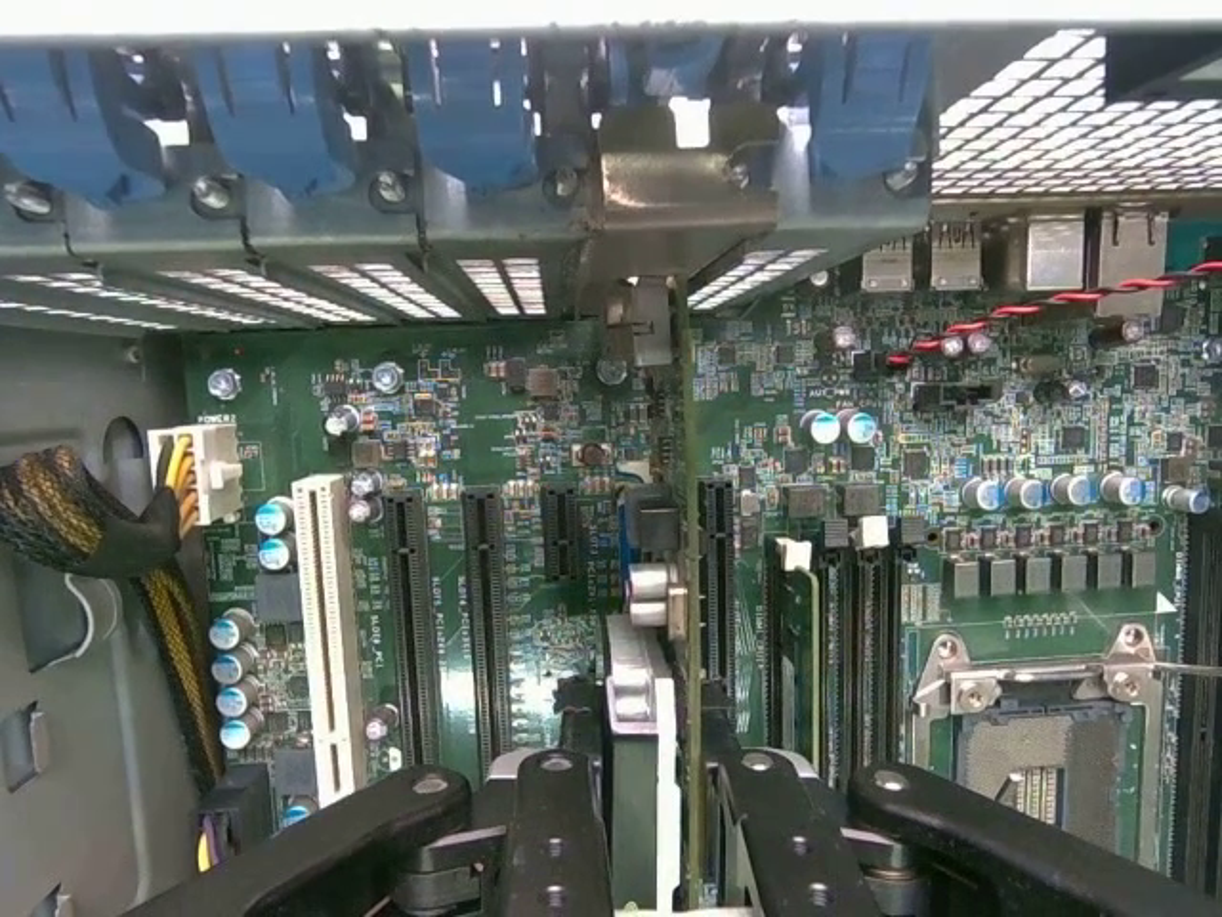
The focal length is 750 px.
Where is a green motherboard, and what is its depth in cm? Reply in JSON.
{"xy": [957, 440], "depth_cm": 20.8}
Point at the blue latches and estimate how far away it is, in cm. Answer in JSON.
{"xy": [466, 106], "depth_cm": 7.5}
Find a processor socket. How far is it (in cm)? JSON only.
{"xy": [1041, 736], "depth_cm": 21.7}
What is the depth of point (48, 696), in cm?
14.9
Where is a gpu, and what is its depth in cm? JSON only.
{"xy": [642, 711], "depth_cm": 12.2}
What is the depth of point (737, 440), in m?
0.20
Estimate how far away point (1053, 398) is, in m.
0.21
